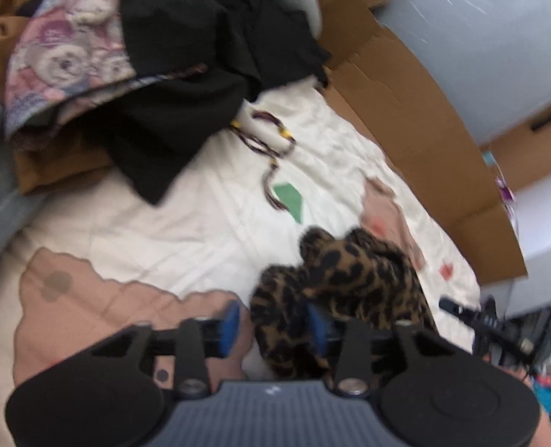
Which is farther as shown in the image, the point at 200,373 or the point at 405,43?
the point at 405,43

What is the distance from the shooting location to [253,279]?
0.276 m

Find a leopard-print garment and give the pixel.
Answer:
(356, 273)

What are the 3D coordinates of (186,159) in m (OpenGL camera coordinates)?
(-0.086, 0.064, -0.252)

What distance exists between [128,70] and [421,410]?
228 millimetres

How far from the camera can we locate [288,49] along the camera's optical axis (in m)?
0.358

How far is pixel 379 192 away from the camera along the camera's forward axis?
487mm

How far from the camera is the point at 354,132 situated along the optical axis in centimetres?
49.7

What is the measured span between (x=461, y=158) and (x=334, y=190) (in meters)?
0.404

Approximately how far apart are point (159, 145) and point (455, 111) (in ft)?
2.055

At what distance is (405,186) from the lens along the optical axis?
20.86 inches

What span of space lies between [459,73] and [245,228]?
2.042ft

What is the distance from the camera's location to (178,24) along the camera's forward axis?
166 millimetres

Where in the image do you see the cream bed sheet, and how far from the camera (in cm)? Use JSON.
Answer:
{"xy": [202, 218], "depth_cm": 26.3}

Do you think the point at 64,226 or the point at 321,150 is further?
the point at 321,150

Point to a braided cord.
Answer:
[273, 163]

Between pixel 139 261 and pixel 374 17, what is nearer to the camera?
pixel 139 261

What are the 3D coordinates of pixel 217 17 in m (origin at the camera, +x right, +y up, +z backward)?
(-0.052, 0.189, -0.192)

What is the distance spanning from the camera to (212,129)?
0.238 metres

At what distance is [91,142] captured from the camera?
6.92 inches
